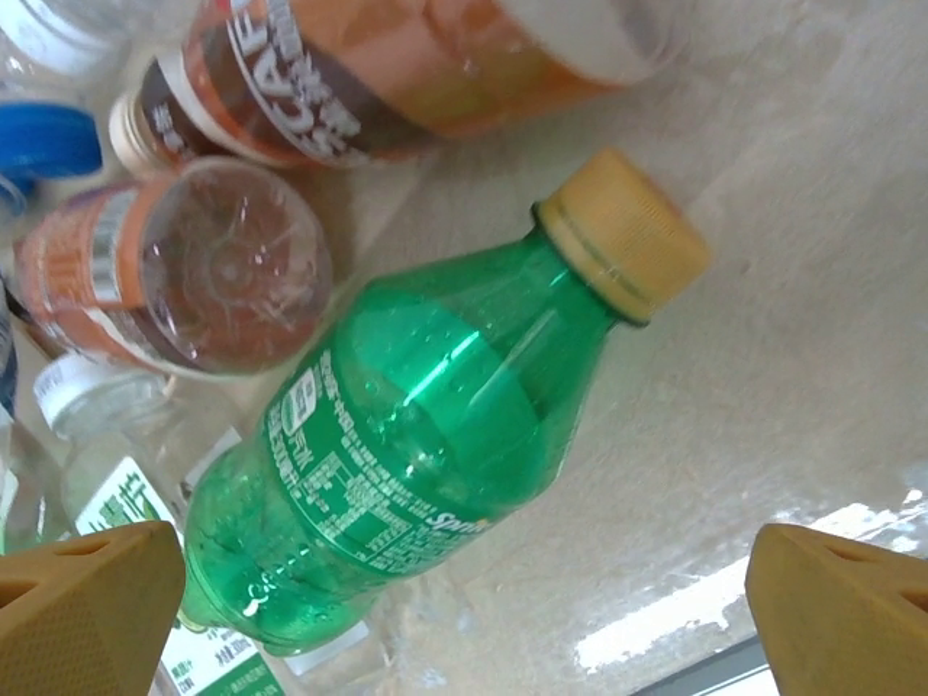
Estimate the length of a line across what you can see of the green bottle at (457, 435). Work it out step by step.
Physical span: about 5.6 cm
Edge pixels: (334, 328), (531, 499)
Span in the image = sqrt((531 - 334)^2 + (499 - 328)^2) = 261 px
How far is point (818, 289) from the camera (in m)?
0.12
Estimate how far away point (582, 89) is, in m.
0.10
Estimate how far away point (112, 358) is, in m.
0.16
